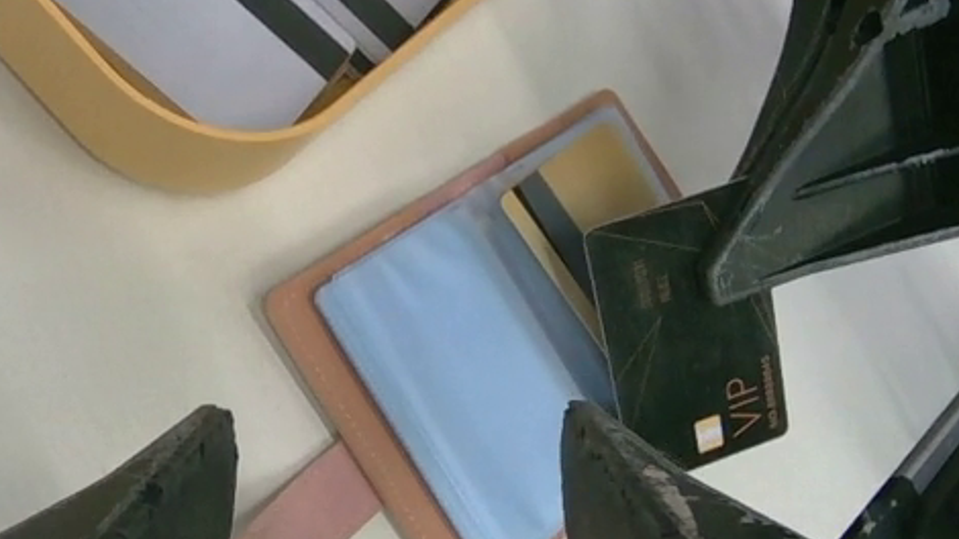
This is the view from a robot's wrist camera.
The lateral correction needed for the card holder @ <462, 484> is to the right.
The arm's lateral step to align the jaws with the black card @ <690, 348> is 3.3 inches right.
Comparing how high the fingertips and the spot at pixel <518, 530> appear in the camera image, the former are higher.
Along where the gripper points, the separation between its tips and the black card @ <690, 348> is 2.9 inches.
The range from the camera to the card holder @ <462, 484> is 9.4 inches.
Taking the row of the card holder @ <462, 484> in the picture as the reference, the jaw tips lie above it.
